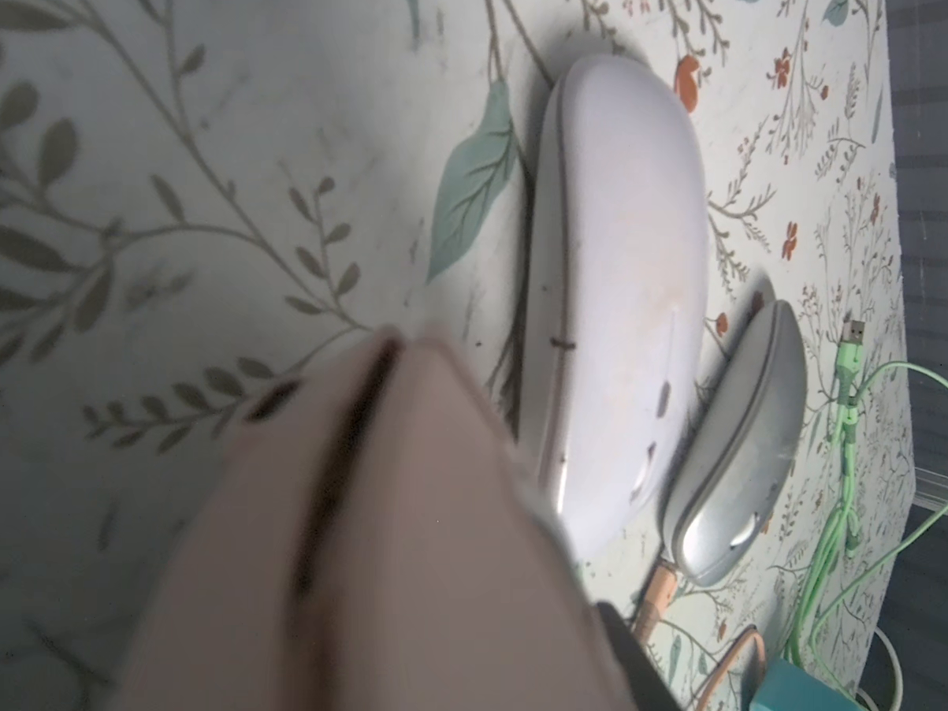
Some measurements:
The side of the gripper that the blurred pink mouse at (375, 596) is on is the left.
